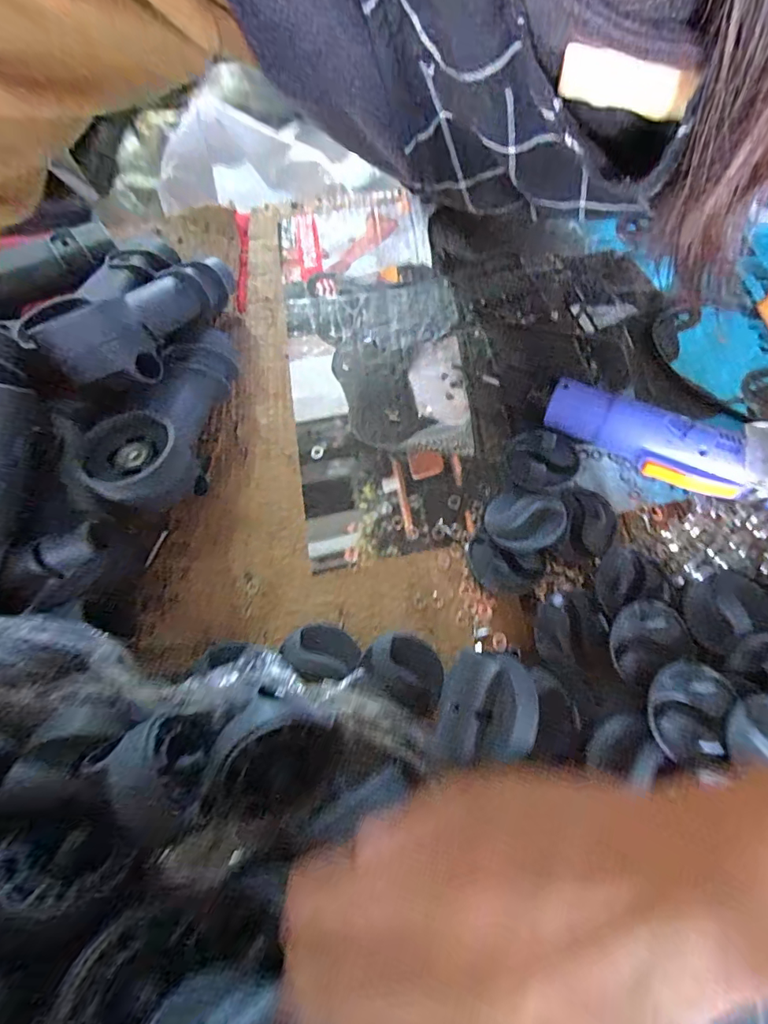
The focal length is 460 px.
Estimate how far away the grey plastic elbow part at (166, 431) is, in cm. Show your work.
Edge pixels: (85, 488), (232, 340)
True size ≈ 16.6 cm
Size in pixels = √((232 − 85)² + (488 − 340)²) = 209 px
Depth = focal length × true size / size in pixels = 460 × 16.6 / 209 = 36.5 cm
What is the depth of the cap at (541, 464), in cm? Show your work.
Edge pixels: (503, 460), (580, 460)
True size ≈ 5.9 cm
Size in pixels = 580 − 503 = 77 px
Depth = focal length × true size / size in pixels = 460 × 5.9 / 77 = 35.2 cm
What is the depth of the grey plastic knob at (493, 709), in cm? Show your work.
Edge pixels: (486, 652), (486, 762)
True size ≈ 6.7 cm
Size in pixels = 762 − 652 = 110 px
Depth = focal length × true size / size in pixels = 460 × 6.7 / 110 = 28.0 cm
